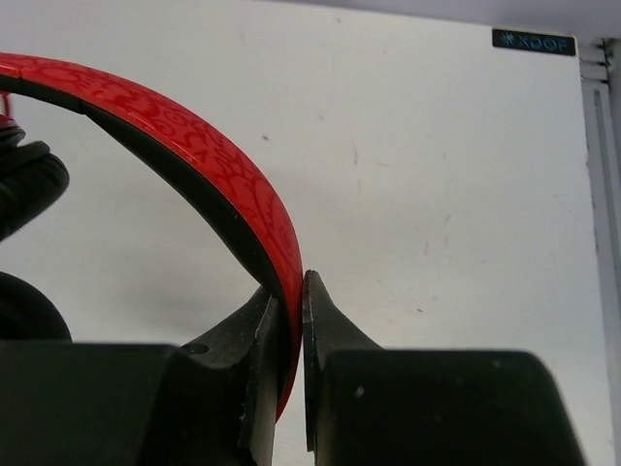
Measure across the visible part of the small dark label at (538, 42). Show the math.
Real size ≈ 11.1 cm
Edges: (492, 37), (575, 47)
Apparent size = sqrt((575 - 492)^2 + (47 - 37)^2) = 84 px
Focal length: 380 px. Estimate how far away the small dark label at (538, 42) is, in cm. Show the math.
Depth = focal length * real size / apparent size = 380 * 11.1 / 84 = 50.2 cm
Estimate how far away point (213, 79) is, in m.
0.483
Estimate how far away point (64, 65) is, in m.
0.102
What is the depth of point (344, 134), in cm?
45.8
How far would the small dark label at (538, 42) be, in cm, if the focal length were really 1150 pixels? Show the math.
Depth = focal length * real size / apparent size = 1150 * 11.1 / 84 = 152.0 cm
